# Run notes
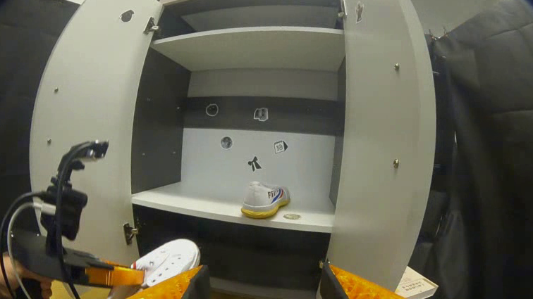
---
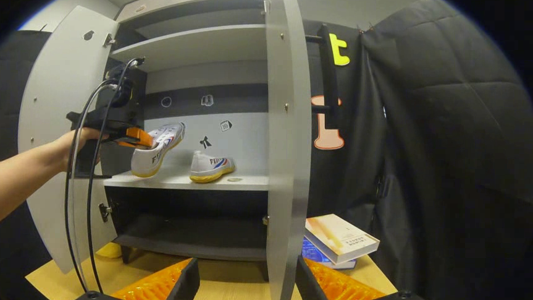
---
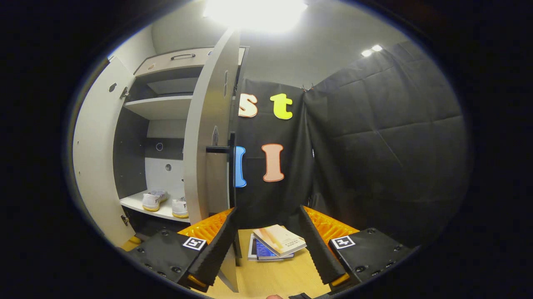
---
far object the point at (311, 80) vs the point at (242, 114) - the point at (311, 80)
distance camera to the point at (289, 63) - 116.4 centimetres
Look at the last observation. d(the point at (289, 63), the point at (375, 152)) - 135.3 centimetres
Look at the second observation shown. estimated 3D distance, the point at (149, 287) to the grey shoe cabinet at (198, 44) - 63.7 centimetres
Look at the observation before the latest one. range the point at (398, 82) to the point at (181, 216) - 115.8 centimetres
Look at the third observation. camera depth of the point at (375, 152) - 49.1 centimetres
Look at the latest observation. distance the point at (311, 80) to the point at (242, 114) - 88.9 centimetres
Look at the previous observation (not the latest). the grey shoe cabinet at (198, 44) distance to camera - 49.6 centimetres
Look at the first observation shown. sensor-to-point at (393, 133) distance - 18.0 centimetres
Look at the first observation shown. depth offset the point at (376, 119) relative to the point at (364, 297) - 14.7 centimetres
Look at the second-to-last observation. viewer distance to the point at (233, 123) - 70.0 centimetres
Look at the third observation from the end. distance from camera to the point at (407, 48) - 14.1 centimetres
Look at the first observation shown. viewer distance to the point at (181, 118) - 71.2 centimetres
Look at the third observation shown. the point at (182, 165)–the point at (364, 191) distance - 94.3 centimetres
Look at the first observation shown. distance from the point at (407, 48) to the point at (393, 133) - 8.8 centimetres
